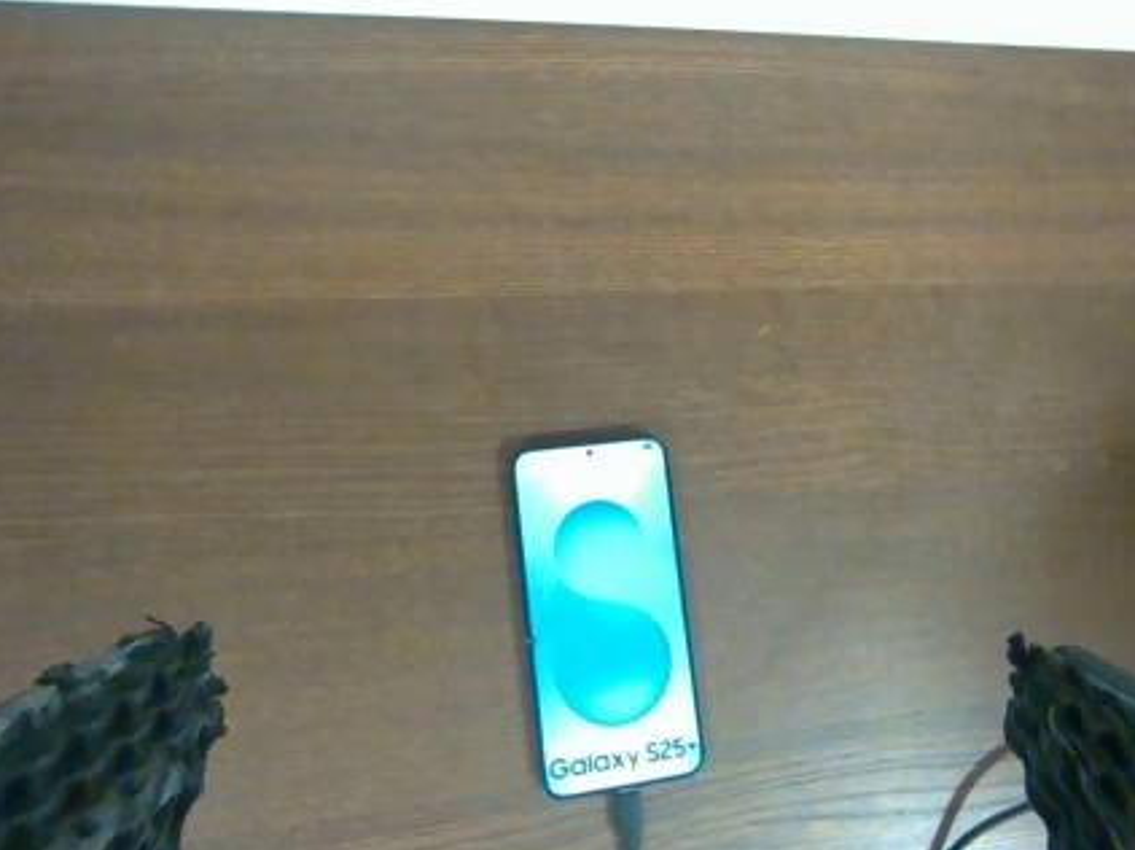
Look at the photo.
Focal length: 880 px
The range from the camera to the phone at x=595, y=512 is 0.413m.
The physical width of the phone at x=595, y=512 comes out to 0.073m.
